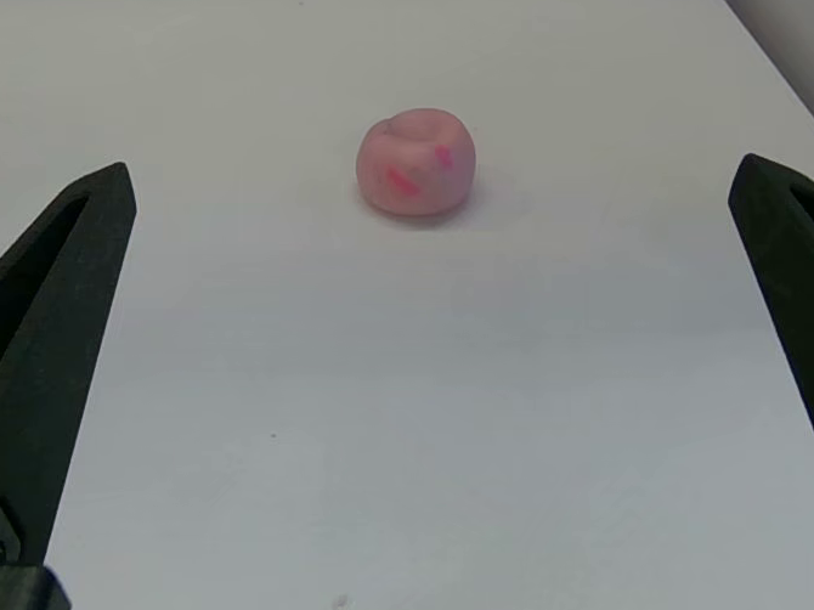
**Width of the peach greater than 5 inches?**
no

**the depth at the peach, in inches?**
15.4

